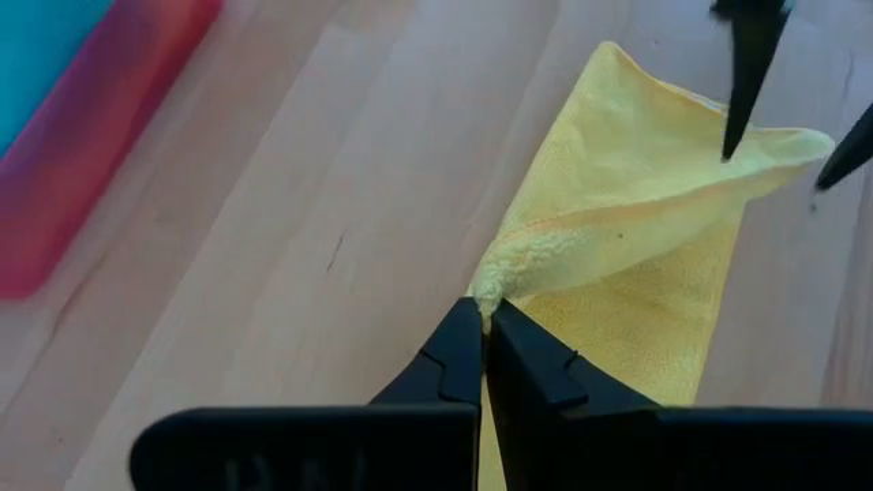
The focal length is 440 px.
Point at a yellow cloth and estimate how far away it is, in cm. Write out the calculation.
Location: (617, 311)
Opposite edges: (534, 162), (728, 264)
Size in the image = sqrt((728 - 534)**2 + (264 - 162)**2) = 219 px
True size ~ 14.0 cm
Distance = focal length * true size / size in the image = 440 * 14.0 / 219 = 28.1 cm
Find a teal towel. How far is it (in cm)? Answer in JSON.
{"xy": [47, 26], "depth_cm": 20.6}
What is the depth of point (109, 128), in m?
0.25
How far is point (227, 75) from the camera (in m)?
0.29
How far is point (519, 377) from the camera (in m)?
0.07
